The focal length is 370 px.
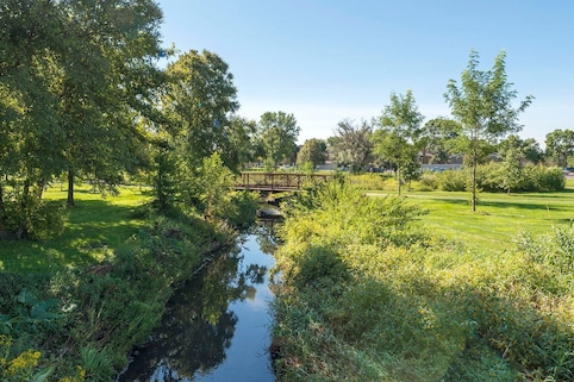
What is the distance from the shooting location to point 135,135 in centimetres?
1567

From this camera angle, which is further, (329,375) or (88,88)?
(88,88)

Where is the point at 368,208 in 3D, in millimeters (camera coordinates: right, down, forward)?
(2807, 607, 13308)

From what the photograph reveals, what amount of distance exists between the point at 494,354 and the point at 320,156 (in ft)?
217

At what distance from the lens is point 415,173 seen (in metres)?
31.5

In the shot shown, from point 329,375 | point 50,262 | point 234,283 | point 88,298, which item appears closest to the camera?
point 329,375

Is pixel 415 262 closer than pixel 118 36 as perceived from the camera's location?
Yes

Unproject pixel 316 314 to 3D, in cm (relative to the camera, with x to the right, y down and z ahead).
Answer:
(50, 224, 686)

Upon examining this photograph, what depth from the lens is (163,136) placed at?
21445 millimetres

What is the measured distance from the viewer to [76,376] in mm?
4828

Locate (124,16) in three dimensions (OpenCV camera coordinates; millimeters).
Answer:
(-4789, -5146, 10160)

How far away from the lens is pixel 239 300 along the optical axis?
35.0ft

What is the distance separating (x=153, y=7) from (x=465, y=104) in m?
14.0

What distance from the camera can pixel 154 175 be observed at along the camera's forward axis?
1452 cm

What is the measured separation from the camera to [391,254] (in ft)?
29.4

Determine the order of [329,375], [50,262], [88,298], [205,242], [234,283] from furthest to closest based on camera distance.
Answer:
[205,242] → [234,283] → [50,262] → [88,298] → [329,375]

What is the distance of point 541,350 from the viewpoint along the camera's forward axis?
5.14 metres

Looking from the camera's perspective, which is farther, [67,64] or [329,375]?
[67,64]

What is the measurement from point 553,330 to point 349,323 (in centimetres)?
274

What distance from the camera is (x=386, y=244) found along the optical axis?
1051 cm

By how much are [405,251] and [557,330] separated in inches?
160

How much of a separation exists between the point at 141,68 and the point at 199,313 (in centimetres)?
1086

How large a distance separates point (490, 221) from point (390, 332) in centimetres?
1141
